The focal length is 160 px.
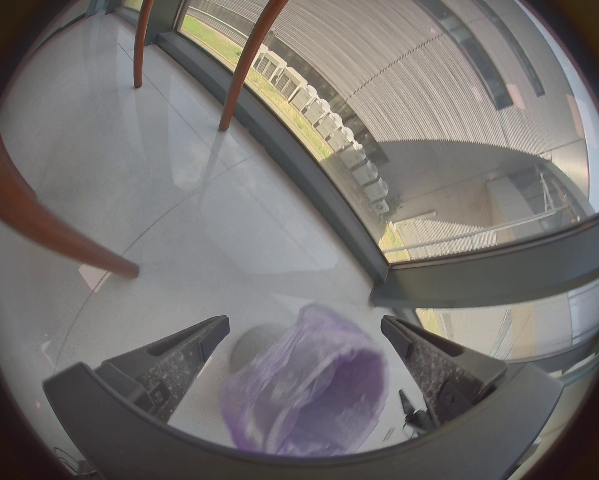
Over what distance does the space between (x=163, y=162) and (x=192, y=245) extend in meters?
0.21

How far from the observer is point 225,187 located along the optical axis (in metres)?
0.35

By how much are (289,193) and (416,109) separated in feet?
1.29

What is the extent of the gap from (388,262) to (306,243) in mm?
380

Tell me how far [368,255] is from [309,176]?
338mm

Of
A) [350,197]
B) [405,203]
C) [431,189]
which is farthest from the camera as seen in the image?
[350,197]

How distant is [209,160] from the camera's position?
0.34 metres

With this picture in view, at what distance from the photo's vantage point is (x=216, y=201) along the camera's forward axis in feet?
1.11

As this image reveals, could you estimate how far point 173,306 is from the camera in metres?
0.25

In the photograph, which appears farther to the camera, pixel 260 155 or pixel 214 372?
pixel 260 155

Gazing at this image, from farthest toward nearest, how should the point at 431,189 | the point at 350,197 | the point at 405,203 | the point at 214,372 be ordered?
1. the point at 350,197
2. the point at 405,203
3. the point at 431,189
4. the point at 214,372

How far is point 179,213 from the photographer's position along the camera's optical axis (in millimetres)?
290

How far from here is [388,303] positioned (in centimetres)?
51.7

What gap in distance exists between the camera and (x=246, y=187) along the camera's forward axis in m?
0.39

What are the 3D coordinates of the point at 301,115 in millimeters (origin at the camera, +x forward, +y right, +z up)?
(418, 7, 379)

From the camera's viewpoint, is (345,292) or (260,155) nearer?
(260,155)

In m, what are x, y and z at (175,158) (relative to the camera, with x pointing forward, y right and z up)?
(0.293, -0.285, 0.188)

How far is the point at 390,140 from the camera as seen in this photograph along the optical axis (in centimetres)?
37.4

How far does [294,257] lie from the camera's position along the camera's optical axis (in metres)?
0.43

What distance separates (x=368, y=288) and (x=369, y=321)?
139 mm

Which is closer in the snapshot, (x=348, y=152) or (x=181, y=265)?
(x=181, y=265)

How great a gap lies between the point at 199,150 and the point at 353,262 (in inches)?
23.06

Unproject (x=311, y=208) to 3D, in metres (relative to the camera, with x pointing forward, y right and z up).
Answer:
(0.500, 0.039, 0.099)
